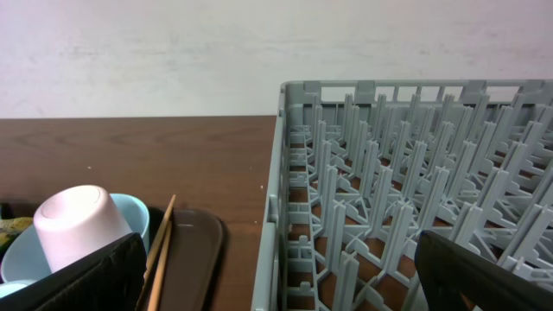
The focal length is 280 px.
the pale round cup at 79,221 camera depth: 23 cm
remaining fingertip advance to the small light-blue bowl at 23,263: 12 cm
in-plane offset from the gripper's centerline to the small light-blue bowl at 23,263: 23 cm left, 12 cm down
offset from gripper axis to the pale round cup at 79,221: 16 cm left, 7 cm down
